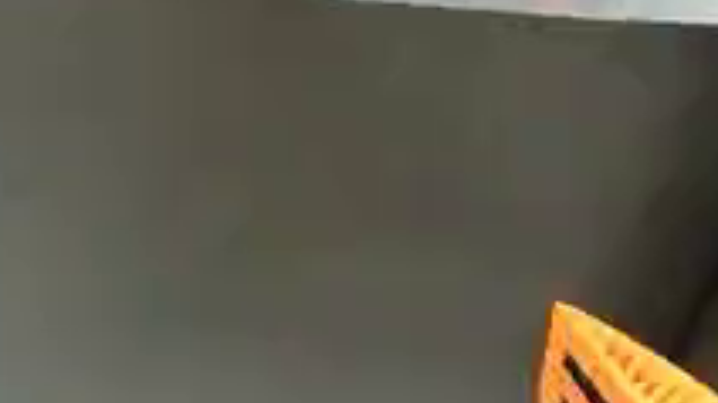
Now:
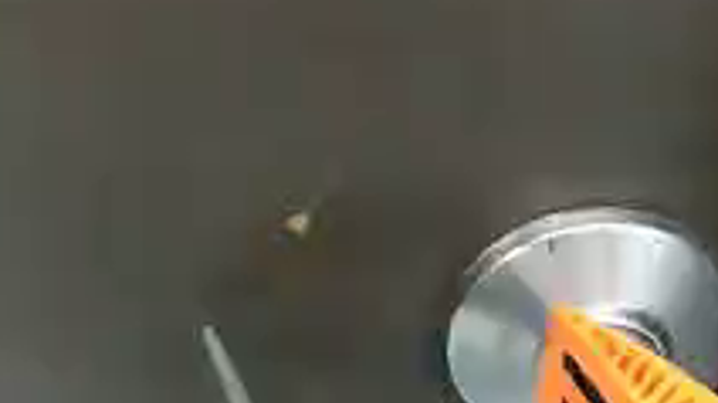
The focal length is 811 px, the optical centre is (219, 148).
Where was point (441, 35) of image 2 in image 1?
out of view
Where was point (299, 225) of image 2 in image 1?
out of view
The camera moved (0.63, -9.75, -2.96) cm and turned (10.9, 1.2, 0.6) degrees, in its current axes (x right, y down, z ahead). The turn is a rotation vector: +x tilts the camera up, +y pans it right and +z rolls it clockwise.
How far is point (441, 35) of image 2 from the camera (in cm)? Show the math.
Match in image 1: out of view, so can't triangulate
Depth ≈ 22.3 cm
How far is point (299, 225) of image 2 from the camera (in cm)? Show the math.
Match in image 1: out of view, so can't triangulate
Depth ≈ 25.4 cm
